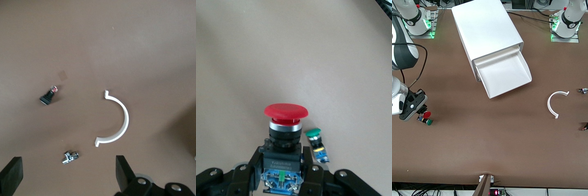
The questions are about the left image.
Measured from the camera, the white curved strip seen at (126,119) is 51.5 centimeters away.
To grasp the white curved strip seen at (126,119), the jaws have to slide right.
